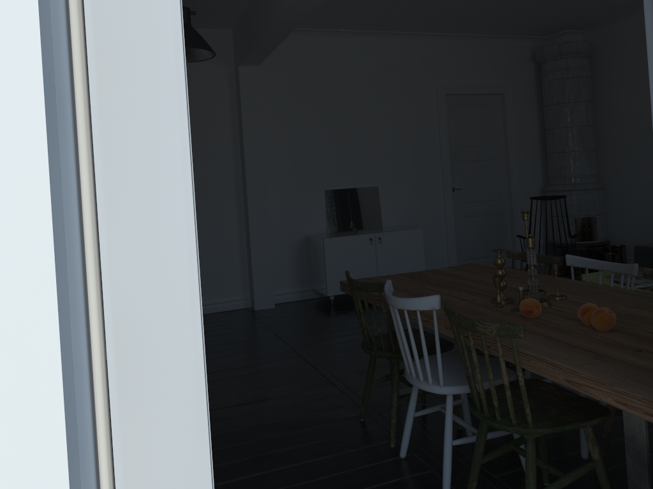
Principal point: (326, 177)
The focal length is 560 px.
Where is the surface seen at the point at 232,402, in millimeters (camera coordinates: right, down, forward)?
(-584, 1398, 3484)

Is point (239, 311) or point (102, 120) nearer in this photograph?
point (102, 120)

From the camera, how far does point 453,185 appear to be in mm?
7255

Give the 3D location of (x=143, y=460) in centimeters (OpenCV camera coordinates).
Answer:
(-9, 14, 28)

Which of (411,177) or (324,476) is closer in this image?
(324,476)

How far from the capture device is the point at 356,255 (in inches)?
240

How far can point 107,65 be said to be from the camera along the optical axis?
281 mm

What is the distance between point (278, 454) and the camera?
9.11 feet

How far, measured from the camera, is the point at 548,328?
2.15 meters

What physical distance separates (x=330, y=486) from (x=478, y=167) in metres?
5.53

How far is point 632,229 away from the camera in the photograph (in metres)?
7.02

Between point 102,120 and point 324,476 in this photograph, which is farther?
point 324,476

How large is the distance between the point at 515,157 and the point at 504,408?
5.84 metres

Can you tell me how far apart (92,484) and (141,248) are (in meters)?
0.11

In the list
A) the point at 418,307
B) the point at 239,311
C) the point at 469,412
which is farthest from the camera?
the point at 239,311

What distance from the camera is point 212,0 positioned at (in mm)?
5264

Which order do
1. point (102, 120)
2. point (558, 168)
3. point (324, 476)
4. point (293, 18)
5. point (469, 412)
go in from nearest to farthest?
point (102, 120), point (324, 476), point (469, 412), point (293, 18), point (558, 168)

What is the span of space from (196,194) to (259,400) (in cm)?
300

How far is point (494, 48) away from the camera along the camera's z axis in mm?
7485

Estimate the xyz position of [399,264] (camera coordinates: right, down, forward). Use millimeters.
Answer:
(815, 971, 6268)

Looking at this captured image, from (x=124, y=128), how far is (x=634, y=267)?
114 inches

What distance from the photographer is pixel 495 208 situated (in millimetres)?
7471

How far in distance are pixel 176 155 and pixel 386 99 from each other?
6728 millimetres
